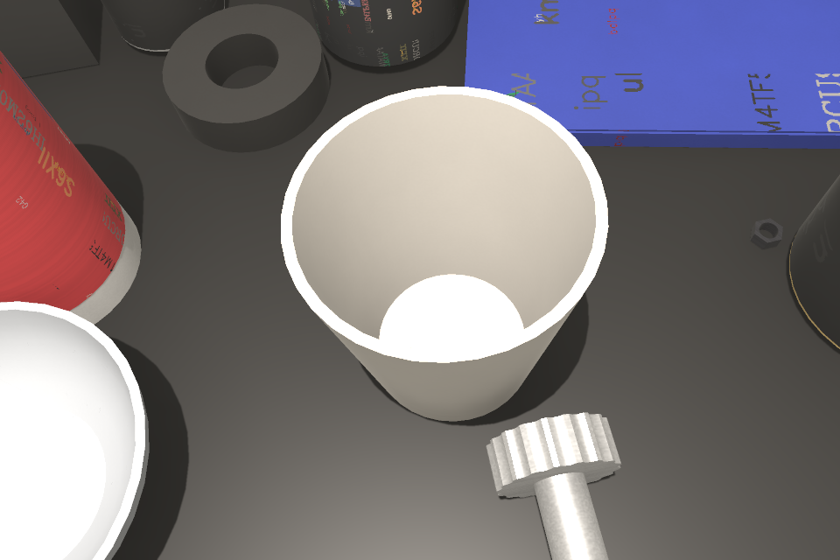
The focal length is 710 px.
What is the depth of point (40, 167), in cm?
22.0
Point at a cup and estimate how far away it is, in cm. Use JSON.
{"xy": [445, 241], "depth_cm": 25.3}
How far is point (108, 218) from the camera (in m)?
0.261
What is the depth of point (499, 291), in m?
0.264
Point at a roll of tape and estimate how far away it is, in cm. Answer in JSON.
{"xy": [234, 51], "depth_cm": 32.1}
